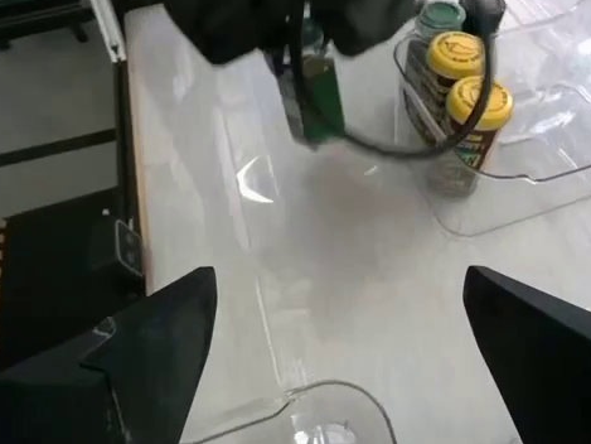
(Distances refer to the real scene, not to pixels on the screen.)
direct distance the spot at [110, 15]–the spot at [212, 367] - 18.6 inches
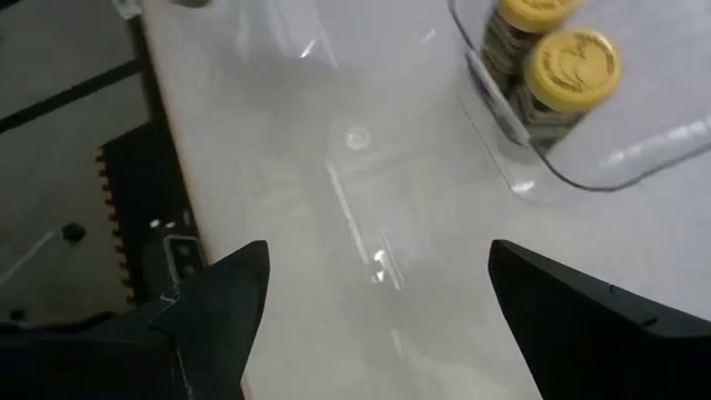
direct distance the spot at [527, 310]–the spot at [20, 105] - 84.2 inches
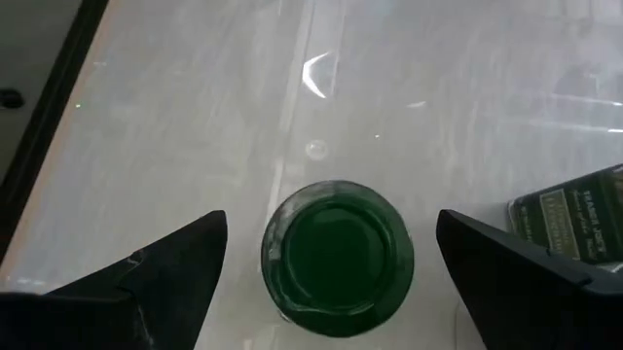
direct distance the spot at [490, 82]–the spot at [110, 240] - 11.2 inches
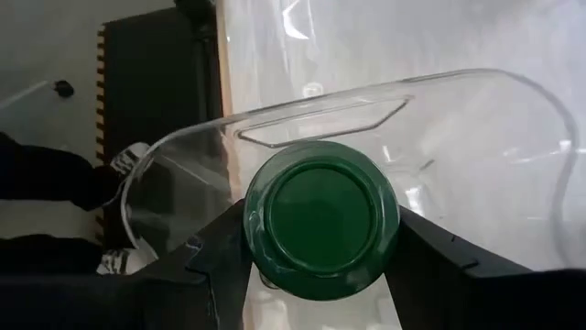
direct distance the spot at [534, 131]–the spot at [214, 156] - 9.3 inches
